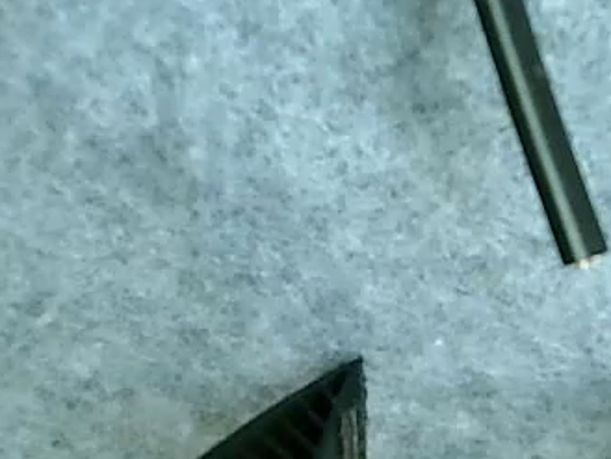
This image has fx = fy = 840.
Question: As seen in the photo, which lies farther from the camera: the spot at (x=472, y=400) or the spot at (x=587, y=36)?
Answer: the spot at (x=472, y=400)

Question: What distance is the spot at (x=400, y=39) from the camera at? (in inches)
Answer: approx. 3.8 inches

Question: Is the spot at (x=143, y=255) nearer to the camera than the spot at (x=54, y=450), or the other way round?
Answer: the spot at (x=143, y=255)

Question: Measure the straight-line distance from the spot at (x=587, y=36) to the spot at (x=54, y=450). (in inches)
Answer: approx. 4.0 inches

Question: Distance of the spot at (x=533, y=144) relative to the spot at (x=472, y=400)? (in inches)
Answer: approx. 2.0 inches

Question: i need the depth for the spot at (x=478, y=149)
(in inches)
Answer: approx. 3.9 inches

